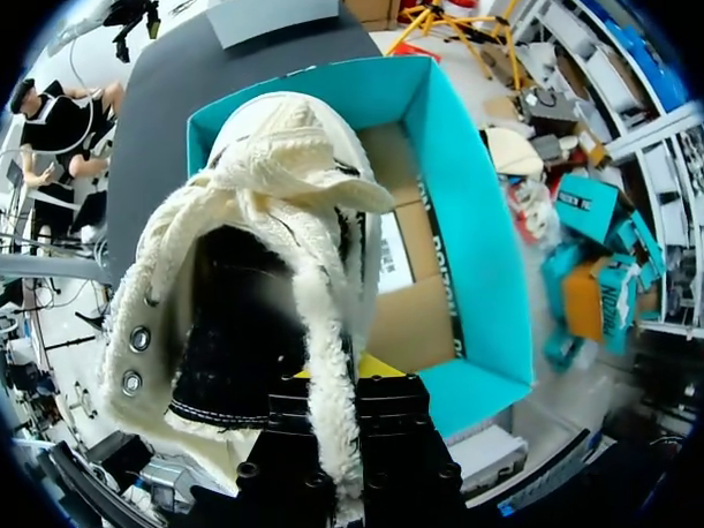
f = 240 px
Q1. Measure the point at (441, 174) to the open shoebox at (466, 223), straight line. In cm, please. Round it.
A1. 7 cm

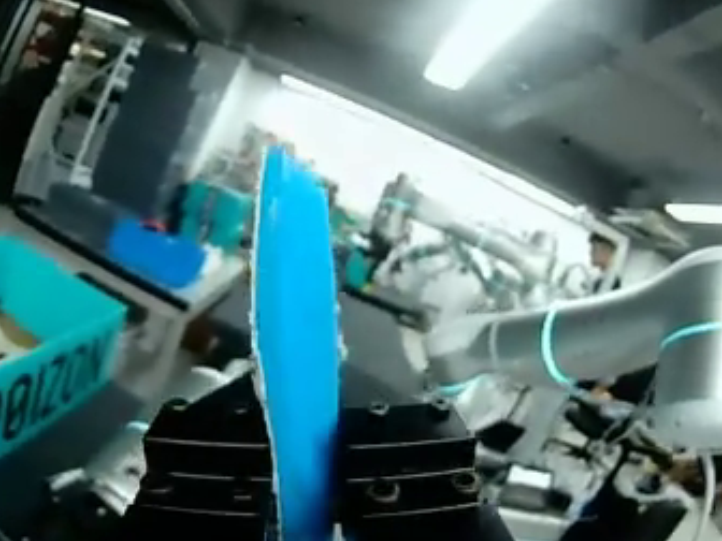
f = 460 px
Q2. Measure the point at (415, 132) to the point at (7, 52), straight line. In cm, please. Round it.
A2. 437 cm

